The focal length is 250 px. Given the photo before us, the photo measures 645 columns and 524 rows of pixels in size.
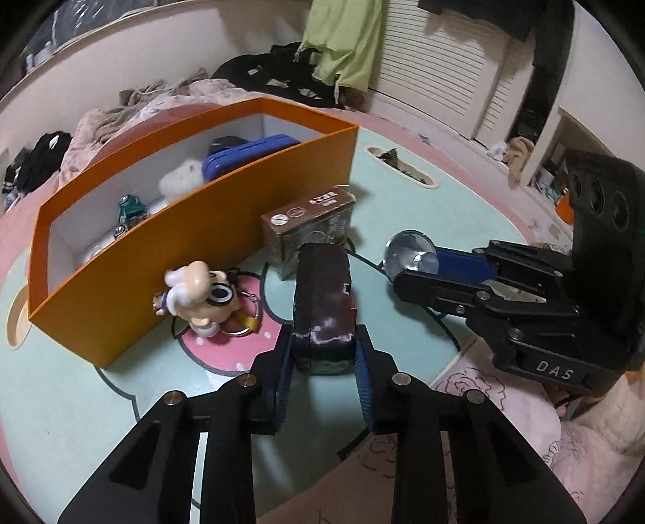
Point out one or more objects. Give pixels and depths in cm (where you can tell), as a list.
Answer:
- orange box (169, 257)
- dark red pouch (324, 306)
- brown card box (310, 221): 15.8 cm
- figurine keychain (202, 298): 12.3 cm

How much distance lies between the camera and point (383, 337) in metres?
0.15

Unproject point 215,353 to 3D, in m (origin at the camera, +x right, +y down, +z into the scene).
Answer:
(-0.065, 0.052, 0.136)

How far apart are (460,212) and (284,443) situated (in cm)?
28.8

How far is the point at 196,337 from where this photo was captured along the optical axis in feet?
0.46

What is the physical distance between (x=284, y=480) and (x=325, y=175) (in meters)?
0.21

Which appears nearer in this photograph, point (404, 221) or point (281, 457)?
point (281, 457)

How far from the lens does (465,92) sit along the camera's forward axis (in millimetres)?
606

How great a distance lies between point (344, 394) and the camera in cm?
13.1

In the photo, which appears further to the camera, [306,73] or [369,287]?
[306,73]

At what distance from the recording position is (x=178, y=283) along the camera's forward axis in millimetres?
121

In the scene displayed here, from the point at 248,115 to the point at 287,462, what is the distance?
29.4 centimetres

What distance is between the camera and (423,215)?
0.797 feet

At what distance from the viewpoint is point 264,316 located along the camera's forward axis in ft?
0.52

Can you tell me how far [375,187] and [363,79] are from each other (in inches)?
34.68

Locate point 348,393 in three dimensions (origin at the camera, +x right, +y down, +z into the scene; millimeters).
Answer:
(16, 72, 131)

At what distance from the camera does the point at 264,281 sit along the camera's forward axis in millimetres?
174
